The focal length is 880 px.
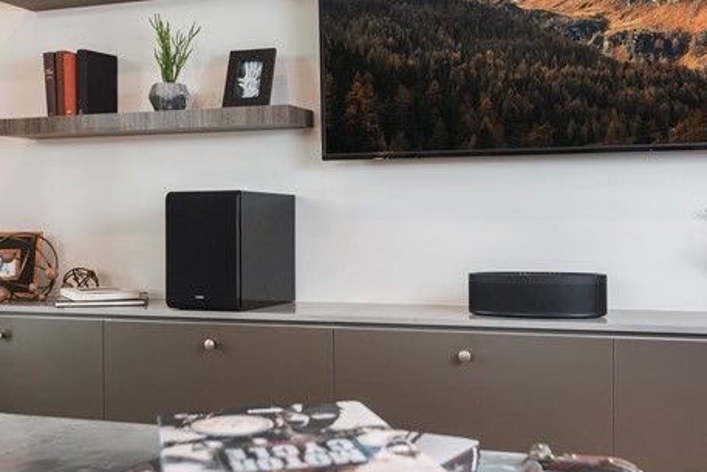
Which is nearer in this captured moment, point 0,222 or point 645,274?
point 645,274

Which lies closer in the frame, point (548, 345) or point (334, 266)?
point (548, 345)

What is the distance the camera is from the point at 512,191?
103 inches

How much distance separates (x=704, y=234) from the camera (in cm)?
245

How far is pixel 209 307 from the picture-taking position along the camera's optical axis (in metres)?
2.60

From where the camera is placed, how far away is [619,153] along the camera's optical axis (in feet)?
8.24

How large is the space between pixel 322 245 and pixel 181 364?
586 millimetres

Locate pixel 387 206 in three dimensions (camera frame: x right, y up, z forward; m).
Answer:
(0.11, 0.09, 2.77)

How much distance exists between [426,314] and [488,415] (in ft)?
1.04

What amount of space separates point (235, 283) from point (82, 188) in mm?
920

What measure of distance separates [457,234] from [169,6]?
4.18ft

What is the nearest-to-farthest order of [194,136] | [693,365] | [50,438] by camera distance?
[50,438] → [693,365] → [194,136]

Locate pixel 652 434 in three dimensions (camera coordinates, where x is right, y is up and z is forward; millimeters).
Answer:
(740, -491, 2151)

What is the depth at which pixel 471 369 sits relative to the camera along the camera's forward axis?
2304mm

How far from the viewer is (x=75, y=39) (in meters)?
3.18

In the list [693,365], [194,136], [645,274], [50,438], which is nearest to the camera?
[50,438]

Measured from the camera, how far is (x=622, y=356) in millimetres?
2173

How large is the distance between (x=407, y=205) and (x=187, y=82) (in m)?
0.88

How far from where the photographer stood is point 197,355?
2.57 metres

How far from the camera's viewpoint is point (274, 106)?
275 cm

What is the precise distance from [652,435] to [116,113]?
1941mm

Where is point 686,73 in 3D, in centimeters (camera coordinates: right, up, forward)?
(92, 45, 238)

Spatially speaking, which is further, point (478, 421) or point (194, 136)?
point (194, 136)
